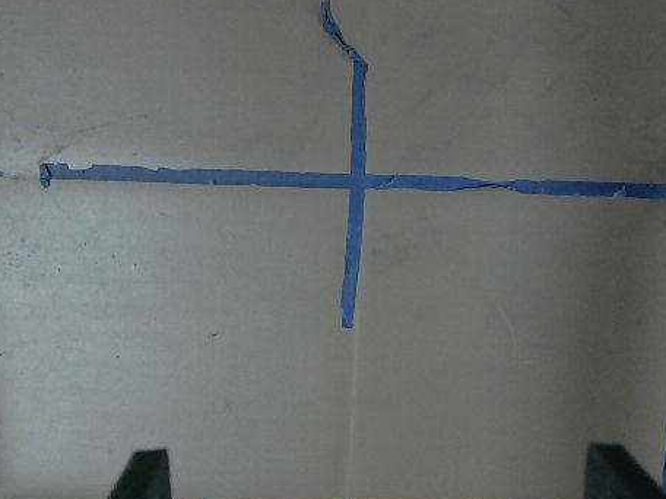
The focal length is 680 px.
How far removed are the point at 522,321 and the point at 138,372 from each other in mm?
269

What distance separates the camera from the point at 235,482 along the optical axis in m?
0.49

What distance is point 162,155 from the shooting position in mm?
441

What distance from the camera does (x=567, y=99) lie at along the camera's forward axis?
0.44 meters

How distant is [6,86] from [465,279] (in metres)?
0.33

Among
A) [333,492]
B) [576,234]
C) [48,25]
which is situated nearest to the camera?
[48,25]

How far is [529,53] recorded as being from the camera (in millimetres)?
435

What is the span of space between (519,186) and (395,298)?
0.11 metres

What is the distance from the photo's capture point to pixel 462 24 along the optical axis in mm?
429

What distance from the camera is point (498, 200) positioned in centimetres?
45.5

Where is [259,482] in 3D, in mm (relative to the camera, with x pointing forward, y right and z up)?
(494, -53, -167)

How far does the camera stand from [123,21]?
0.42 metres

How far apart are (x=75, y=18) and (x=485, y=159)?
0.922ft

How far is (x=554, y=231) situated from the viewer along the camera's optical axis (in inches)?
18.16

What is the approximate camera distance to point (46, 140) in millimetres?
436

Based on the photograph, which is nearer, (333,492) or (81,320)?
(81,320)

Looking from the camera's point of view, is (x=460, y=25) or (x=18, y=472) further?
(x=18, y=472)

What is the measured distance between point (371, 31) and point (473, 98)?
0.08 meters

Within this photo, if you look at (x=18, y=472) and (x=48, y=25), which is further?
(x=18, y=472)

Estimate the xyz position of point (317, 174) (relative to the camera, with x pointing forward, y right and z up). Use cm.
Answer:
(44.7, -1.0, 5.0)

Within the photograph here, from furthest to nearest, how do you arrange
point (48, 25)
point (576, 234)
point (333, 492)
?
point (333, 492), point (576, 234), point (48, 25)

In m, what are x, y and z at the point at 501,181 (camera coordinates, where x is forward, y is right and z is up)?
(0.453, 0.113, 0.046)

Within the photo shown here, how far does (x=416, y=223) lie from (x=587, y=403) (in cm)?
18.1
